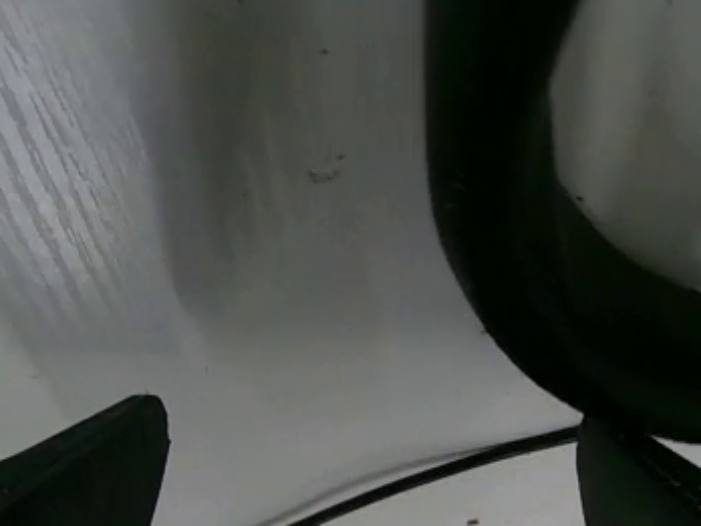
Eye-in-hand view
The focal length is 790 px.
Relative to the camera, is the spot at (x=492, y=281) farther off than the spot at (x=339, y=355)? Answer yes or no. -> no
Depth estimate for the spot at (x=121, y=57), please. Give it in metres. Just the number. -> 0.118
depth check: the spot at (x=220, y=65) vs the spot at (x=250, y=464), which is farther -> spot at (x=250, y=464)
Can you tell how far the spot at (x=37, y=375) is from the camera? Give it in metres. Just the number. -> 0.170
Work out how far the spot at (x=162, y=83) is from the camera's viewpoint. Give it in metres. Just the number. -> 0.121
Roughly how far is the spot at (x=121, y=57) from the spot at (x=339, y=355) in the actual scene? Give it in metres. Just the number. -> 0.079
